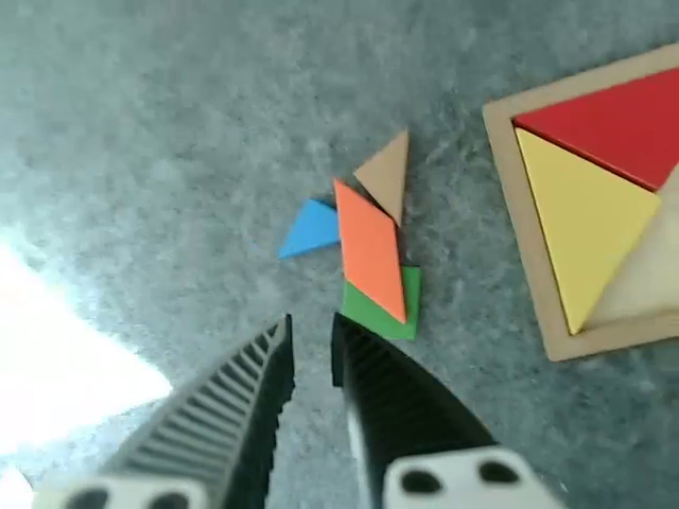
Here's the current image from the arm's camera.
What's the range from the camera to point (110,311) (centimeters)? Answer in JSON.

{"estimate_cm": 24.7}

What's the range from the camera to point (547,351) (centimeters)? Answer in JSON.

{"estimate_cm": 21.5}

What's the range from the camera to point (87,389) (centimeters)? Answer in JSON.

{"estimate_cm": 25.4}

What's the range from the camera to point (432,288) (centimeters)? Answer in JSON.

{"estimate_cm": 22.3}

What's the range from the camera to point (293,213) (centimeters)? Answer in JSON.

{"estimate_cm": 23.2}

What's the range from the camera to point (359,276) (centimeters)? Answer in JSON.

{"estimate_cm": 22.5}

